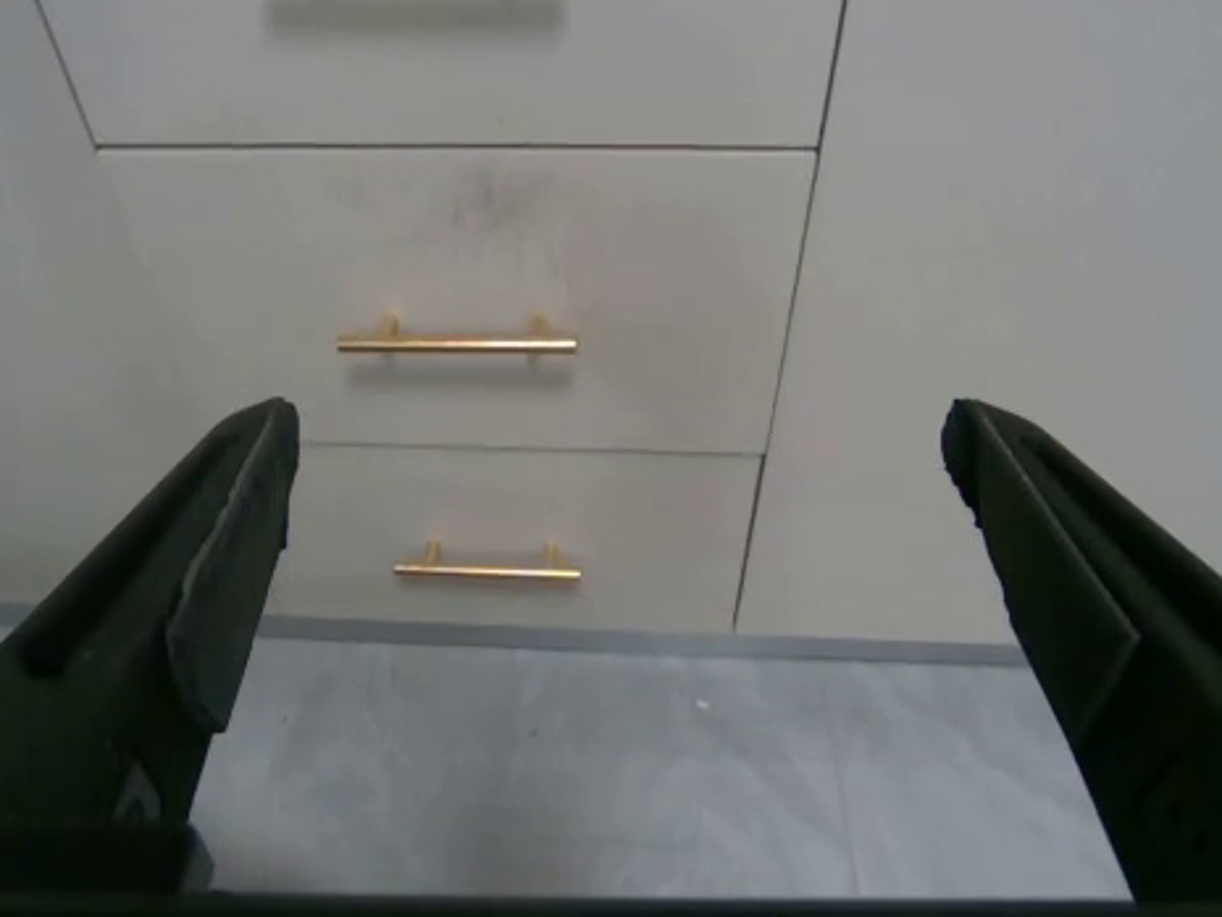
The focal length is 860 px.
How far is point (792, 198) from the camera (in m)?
0.46
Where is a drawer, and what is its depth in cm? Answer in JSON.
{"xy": [576, 59], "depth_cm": 42.2}
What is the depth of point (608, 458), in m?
0.60
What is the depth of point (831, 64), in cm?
41.8
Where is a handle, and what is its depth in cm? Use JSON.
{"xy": [553, 574], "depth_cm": 66.6}
